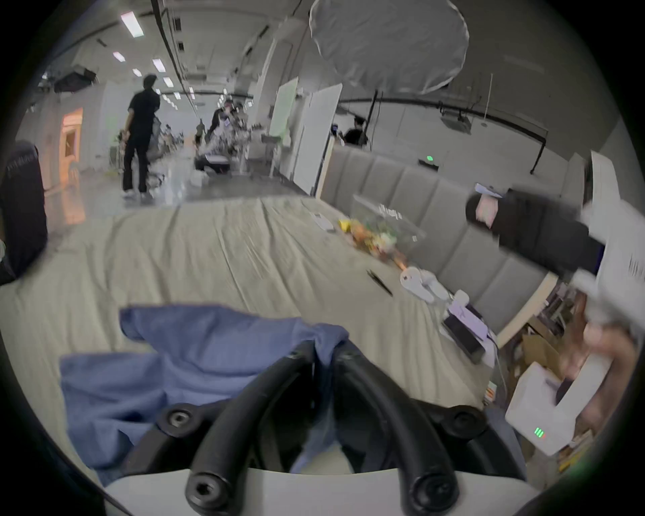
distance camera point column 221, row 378 21.0 centimeters
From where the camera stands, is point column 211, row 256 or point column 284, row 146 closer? point column 211, row 256
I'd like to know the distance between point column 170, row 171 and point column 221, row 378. 453.3 centimeters
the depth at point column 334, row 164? 95.1 centimeters
